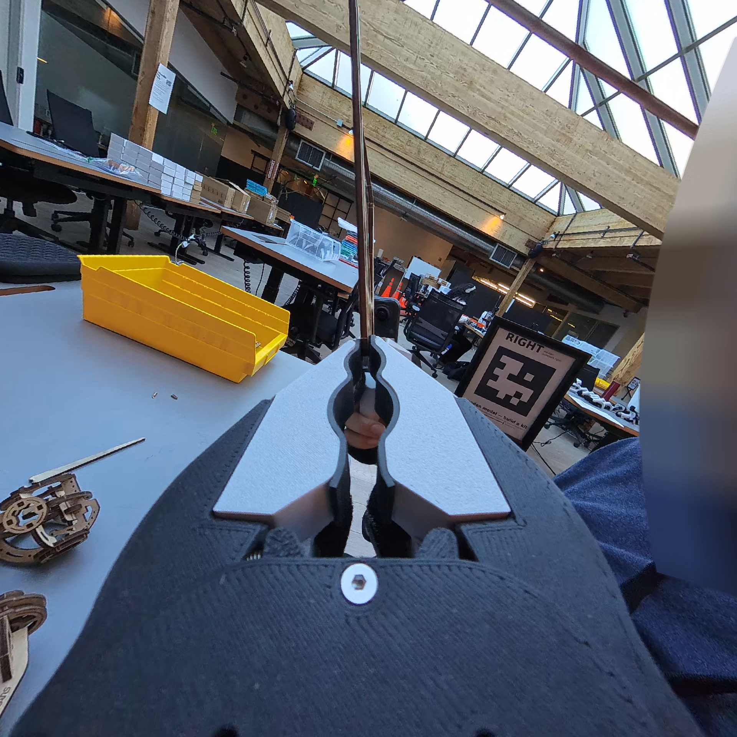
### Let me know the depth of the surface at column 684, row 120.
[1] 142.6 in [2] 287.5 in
[1] 142.6 in

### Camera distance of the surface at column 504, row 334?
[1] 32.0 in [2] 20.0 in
[1] 32.0 in

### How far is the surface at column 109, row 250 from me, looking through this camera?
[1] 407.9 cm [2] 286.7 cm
[2] 286.7 cm

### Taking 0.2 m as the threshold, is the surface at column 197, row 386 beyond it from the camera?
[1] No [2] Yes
[2] Yes

